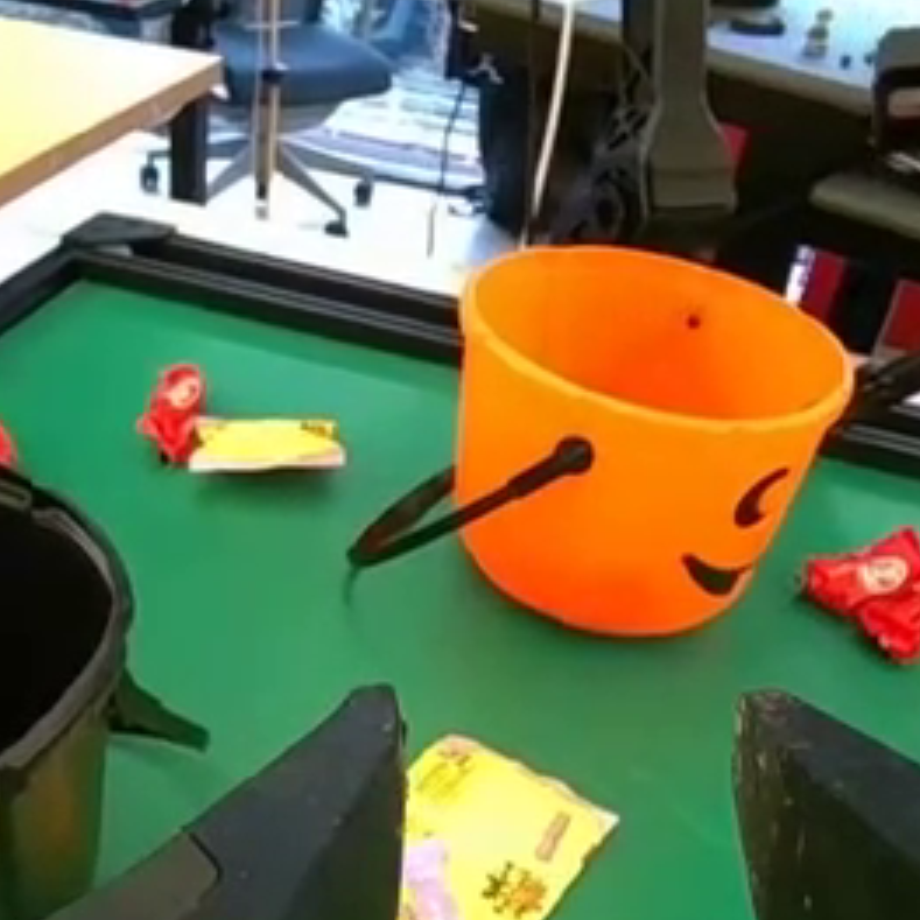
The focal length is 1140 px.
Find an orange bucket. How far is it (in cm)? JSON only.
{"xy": [652, 379], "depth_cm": 59.9}
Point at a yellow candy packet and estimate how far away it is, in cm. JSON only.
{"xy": [519, 830], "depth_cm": 43.0}
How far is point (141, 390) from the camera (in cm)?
66.1
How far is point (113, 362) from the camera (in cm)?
68.3
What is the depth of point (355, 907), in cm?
8.1
